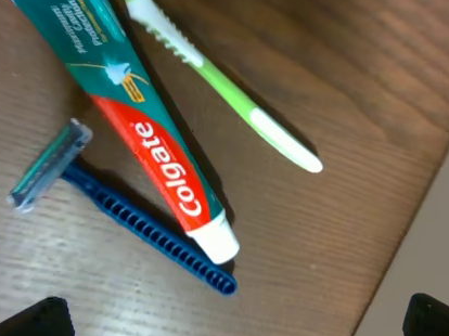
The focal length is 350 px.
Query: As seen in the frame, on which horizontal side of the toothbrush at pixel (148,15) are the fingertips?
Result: right
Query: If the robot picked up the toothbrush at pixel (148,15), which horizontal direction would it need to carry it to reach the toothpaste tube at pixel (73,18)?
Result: left
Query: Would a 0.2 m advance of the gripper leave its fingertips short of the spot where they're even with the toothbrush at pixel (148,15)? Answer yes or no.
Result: no
